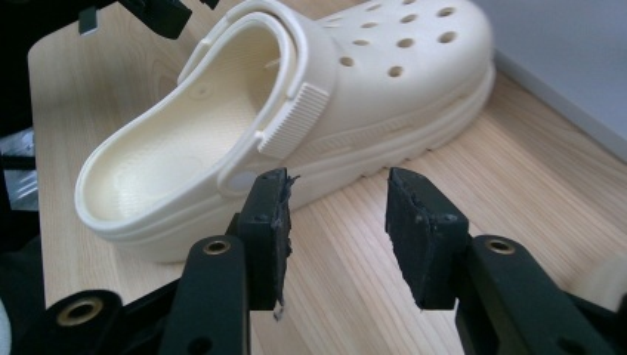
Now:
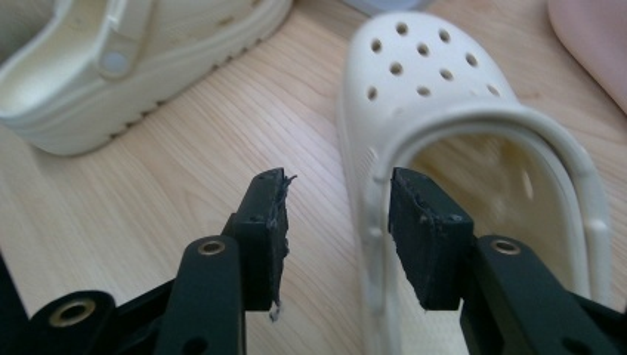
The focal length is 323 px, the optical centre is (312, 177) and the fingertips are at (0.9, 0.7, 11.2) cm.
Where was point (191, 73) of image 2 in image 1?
[329, 185]
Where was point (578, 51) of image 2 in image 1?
out of view
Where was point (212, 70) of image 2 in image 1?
[355, 180]
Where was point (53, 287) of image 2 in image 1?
out of view
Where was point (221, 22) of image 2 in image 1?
[392, 130]
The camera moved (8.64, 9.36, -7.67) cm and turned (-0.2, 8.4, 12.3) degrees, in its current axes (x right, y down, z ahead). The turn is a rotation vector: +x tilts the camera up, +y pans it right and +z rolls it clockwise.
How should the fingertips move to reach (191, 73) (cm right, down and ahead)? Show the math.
In image 1: (329, 185)
Lens distortion: small
Corrected for the turn = (329, 185) rotated by (0.2, -8.4, -12.3) degrees = (283, 185)
Parallax in y = 185 - 73 = 112 px
Pixels from centre = 185 - 177 = 8 px
Depth = (focal length * move down - pixels from centre * move ahead) / parallax = (323 * 9.36 - 8 * (-7.67)) / 112 = (3023.28 - (-61.36)) / 112 = 3084.64 / 112 = 27.5 cm
Right of the camera = (x - centre x) * depth / focal length = (191 - 312) * 27.5 / 323 = -10.3 cm
Down from the camera = (y - centre y) * depth / focal length = (73 - 177) * 27.5 / 323 = -8.9 cm
From the fingertips = (right, down, depth) - fingertips = (-10.3, -8.9, 27.5) - (0.9, 0.7, 11.2) = (-11.2, -9.6, 16.3) cm
Between the fingers? no
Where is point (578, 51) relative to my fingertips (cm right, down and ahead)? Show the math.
In image 1: out of view, so can't triangulate
Depth ~ 22.6 cm
Right of the camera ~ 18.8 cm
Down from the camera ~ -8.9 cm
From the fingertips = (right, down, depth) - fingertips = (18.8, -8.9, 22.6) - (0.9, 0.7, 11.2) = (17.9, -9.6, 11.4) cm
Between the fingers? no
